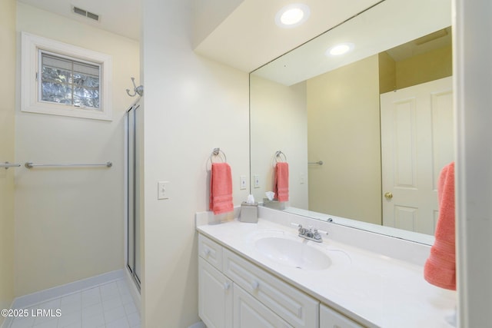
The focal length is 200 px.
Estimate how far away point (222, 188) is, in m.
1.563
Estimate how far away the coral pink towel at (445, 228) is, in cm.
61.3
